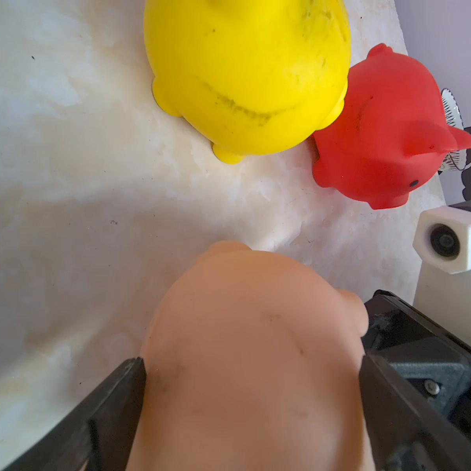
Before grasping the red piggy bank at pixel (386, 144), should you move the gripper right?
yes
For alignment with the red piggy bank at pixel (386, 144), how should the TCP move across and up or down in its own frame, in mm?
104 millimeters right, then 50 millimeters up
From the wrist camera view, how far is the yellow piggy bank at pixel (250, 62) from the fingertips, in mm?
approx. 117 millimeters
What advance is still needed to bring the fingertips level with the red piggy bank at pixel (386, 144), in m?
approx. 0.142 meters
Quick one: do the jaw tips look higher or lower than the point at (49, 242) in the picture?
lower
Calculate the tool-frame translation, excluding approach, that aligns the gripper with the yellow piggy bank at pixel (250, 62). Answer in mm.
1 millimeter to the right, 95 millimeters up
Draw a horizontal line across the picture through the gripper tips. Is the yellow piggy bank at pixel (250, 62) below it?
no
